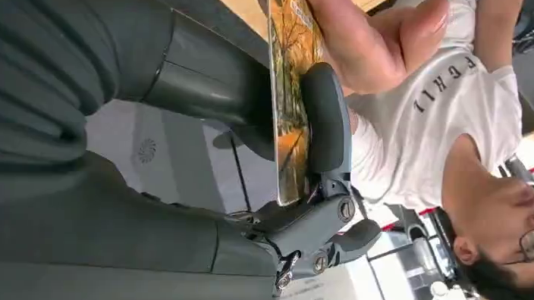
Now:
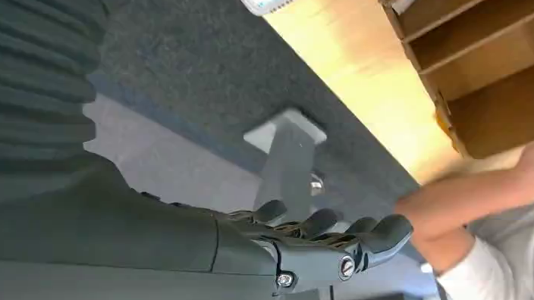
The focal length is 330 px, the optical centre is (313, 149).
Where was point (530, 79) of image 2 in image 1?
out of view
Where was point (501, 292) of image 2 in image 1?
[369, 151]
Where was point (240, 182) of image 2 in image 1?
[126, 119]
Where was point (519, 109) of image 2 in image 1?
out of view
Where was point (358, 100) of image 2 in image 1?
out of view
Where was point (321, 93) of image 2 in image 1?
out of view
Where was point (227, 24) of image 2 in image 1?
out of view
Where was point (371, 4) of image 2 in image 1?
out of view
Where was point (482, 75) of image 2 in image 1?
out of view
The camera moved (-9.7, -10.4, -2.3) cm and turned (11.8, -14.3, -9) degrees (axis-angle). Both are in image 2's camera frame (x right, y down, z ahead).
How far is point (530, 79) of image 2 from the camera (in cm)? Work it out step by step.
Match in image 1: out of view, so can't triangulate
Depth ≈ 24.5 cm
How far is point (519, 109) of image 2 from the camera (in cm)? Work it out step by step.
Match in image 1: out of view, so can't triangulate
Depth ≈ 23.9 cm
